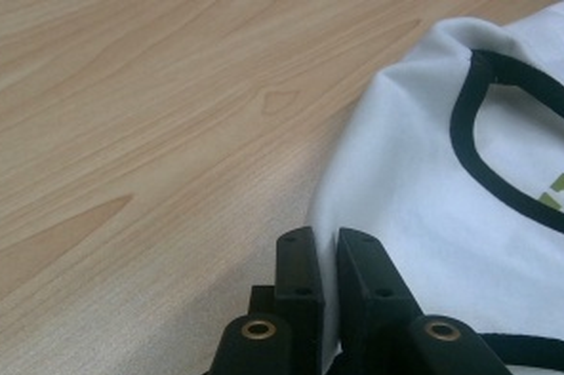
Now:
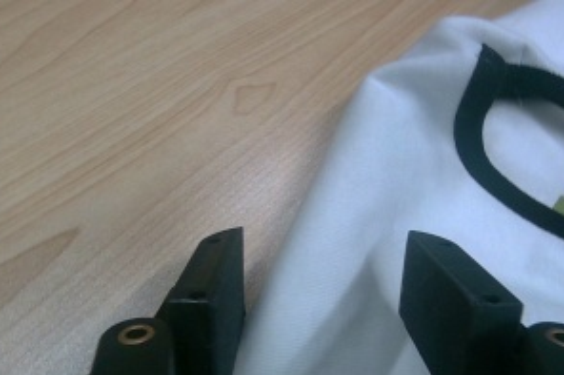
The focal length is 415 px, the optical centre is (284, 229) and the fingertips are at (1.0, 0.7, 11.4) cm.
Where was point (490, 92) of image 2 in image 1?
[482, 87]
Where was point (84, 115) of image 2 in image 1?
[142, 110]
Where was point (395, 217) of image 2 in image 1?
[393, 202]
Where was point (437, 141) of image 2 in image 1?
[434, 136]
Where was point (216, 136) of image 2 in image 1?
[246, 130]
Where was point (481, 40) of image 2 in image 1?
[472, 38]
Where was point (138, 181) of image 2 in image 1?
[181, 162]
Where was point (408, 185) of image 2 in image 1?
[406, 174]
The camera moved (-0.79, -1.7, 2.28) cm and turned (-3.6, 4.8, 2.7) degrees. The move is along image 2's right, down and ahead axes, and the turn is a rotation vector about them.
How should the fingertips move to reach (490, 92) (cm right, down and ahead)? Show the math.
Same point in image 1: (482, 87)
Lens distortion: small
Corrected for the turn = (482, 87) rotated by (3.6, -4.8, -2.7) degrees = (438, 54)
Disparity in x = 438 - 490 = -52 px
Pixels from centre = 438 - 284 = 154 px
Depth = (focal length · move right - pixels from centre · move ahead) / disparity = (415 · (-0.79) - 154 · 2.28) / (-52) = (-327.85 - 351.12) / (-52) = -678.97 / (-52) = 13.1 cm
Right of the camera = (x - centre x) · depth / focal length = (490 - 284) · 13.1 / 415 = 6.5 cm
Down from the camera = (y - centre y) · depth / focal length = (92 - 229) · 13.1 / 415 = -4.3 cm
Offset = (right, down, depth) - fingertips = (6.5, -4.3, 13.1) - (1.0, 0.7, 11.4) = (5.5, -5.0, 1.7) cm
Between the fingers? no
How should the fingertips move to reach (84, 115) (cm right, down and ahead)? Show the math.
Same point in image 1: (142, 110)
Lens distortion: small
Corrected for the turn = (142, 110) rotated by (3.6, -4.8, -2.7) degrees = (92, 85)
Disparity in y = 85 - 115 = -30 px
Pixels from centre = 85 - 229 = -144 px
Depth = (focal length · move down - pixels from centre · move ahead) / disparity = (415 · (-1.7) - (-144) · 2.28) / (-30) = (-705.5 - (-328.32)) / (-30) = -377.18 / (-30) = 12.6 cm
Right of the camera = (x - centre x) · depth / focal length = (84 - 284) · 12.6 / 415 = -6.1 cm
Down from the camera = (y - centre y) · depth / focal length = (115 - 229) · 12.6 / 415 = -3.5 cm
Offset = (right, down, depth) - fingertips = (-6.1, -3.5, 12.6) - (1.0, 0.7, 11.4) = (-7.1, -4.2, 1.2) cm
Between the fingers? no
